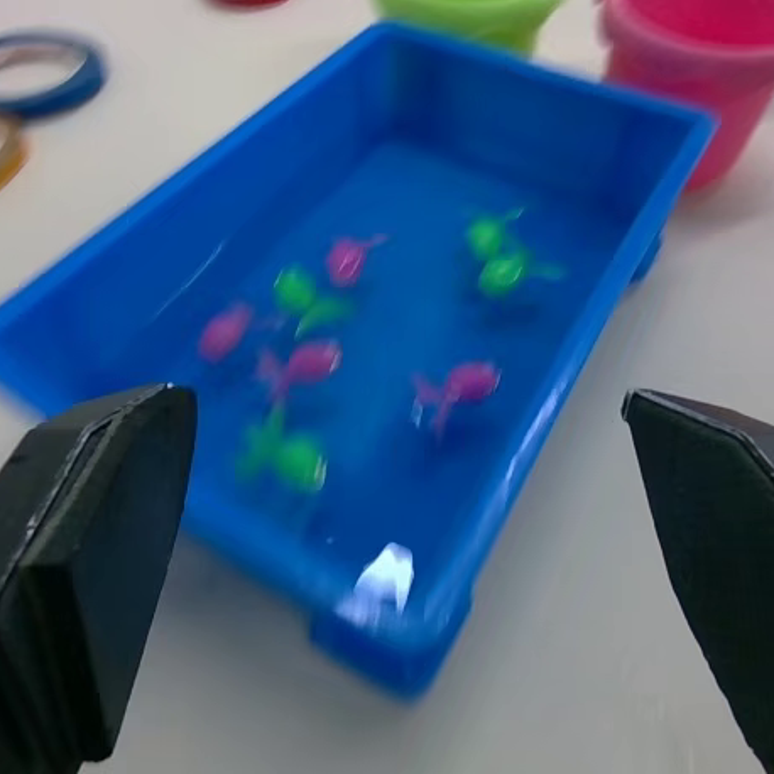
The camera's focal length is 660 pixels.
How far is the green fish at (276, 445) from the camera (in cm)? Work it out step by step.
Real span: about 3.3 cm
Endpoints: (247, 439), (324, 457)
Span in the image = sqrt((324 - 247)^2 + (457 - 439)^2) = 79 px
Depth = focal length * real span / span in the image = 660 * 3.3 / 79 = 27.6 cm
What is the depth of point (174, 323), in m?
0.294
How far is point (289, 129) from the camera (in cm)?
32.3
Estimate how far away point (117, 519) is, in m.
0.069
